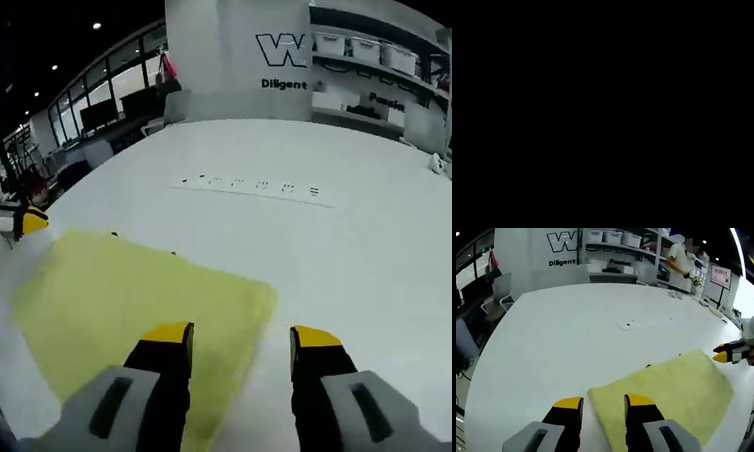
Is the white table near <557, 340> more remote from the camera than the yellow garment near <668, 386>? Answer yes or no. yes
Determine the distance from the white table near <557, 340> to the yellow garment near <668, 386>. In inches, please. Best guess: 11.0 in.
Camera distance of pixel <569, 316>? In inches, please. Close to 14.8 in.
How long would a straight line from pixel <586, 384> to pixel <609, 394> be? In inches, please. It comes to 1.7 in.
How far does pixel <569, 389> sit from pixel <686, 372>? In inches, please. Roughly 10.3 in.
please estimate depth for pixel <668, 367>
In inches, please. The depth is 9.1 in.
